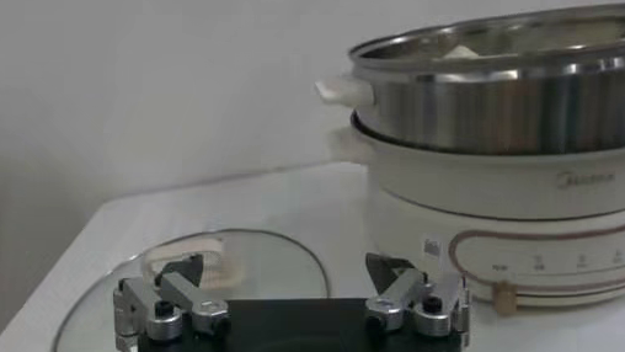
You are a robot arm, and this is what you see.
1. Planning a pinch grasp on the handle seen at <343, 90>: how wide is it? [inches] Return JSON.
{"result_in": 2.1}
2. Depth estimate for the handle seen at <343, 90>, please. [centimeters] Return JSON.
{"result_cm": 37.3}
